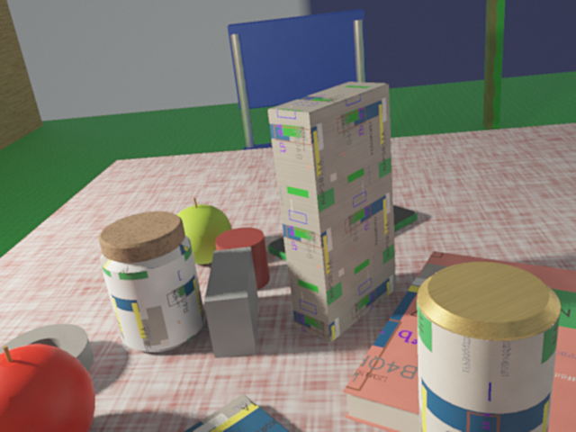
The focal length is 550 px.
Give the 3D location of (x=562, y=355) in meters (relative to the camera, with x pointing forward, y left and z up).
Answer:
(0.343, -0.171, -0.087)

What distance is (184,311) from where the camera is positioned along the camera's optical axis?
421 millimetres

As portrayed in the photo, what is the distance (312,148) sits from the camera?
35.5 cm

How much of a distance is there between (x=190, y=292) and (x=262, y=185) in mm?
345

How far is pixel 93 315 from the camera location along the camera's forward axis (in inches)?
19.26

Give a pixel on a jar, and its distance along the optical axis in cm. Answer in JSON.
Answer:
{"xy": [152, 281], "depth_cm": 39.9}

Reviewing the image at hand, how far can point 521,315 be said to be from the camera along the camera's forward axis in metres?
0.20

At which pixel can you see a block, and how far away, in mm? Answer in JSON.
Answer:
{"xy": [232, 303], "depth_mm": 395}

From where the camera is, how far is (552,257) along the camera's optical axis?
0.49m

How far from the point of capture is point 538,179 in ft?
2.18

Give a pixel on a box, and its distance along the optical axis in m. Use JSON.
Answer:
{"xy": [336, 203], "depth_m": 0.385}

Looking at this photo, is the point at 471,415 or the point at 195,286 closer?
the point at 471,415

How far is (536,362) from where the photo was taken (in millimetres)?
201

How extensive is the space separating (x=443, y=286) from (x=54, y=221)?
0.61 meters

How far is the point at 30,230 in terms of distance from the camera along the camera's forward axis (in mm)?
2616

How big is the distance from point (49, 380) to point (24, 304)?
0.783ft

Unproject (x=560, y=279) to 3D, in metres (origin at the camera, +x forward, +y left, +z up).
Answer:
(0.421, -0.208, -0.049)

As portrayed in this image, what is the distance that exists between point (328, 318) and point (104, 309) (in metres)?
0.22

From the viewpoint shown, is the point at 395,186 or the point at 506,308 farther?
the point at 395,186

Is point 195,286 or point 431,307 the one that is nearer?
point 431,307
